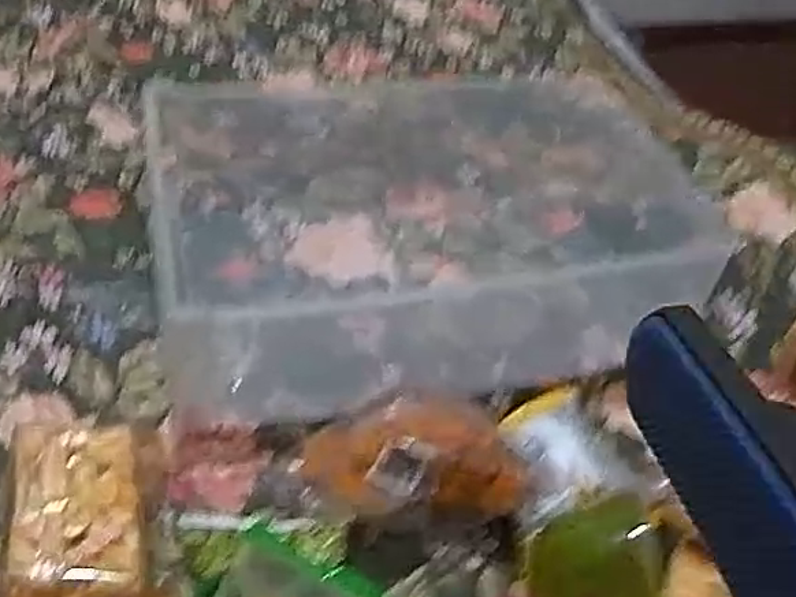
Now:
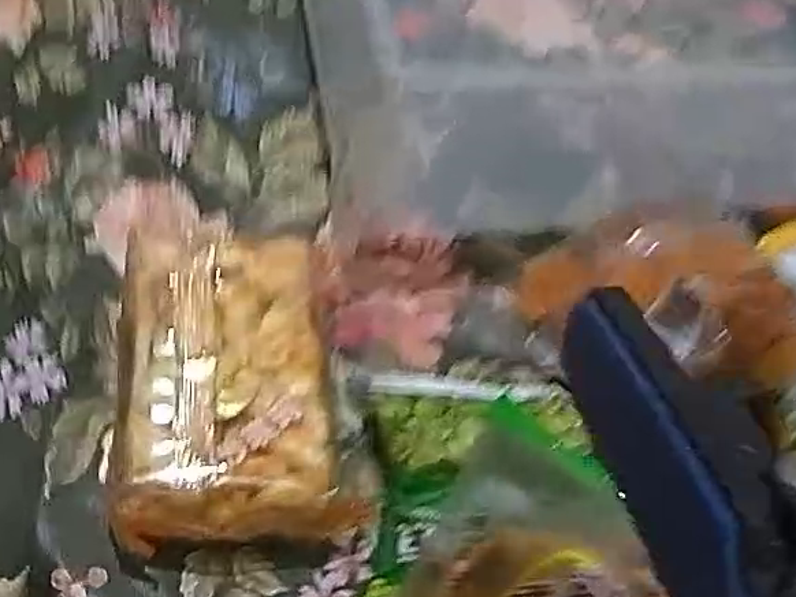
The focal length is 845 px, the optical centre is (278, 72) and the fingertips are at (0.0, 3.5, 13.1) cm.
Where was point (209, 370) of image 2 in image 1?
[61, 508]
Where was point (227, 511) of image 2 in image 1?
out of view
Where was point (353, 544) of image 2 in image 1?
out of view
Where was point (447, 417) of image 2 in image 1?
[231, 542]
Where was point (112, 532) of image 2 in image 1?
out of view
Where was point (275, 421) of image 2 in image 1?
[103, 538]
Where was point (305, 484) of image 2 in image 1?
[122, 577]
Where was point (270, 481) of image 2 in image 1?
[98, 575]
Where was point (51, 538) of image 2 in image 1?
out of view
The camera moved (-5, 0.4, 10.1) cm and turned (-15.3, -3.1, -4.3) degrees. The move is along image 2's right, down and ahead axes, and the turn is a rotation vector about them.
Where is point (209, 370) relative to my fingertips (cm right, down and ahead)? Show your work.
Match in image 1: (61, 508)
Lens distortion: too large to triangulate
Estimated depth: about 17.6 cm
Right of the camera: about -1.5 cm
Down from the camera: about 6.5 cm
Offset = (right, down, depth) - fingertips = (-1.5, 6.5, 17.6) - (0.0, 3.5, 13.1) = (-1.5, 3.0, 4.5) cm
Between the fingers? no
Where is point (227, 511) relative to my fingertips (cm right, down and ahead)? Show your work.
Match in image 1: out of view, so can't triangulate
Estimated depth: about 15.8 cm
Right of the camera: about -1.1 cm
Down from the camera: about 9.1 cm
Offset = (right, down, depth) - fingertips = (-1.1, 9.1, 15.8) - (0.0, 3.5, 13.1) = (-1.1, 5.6, 2.7) cm
Between the fingers? no
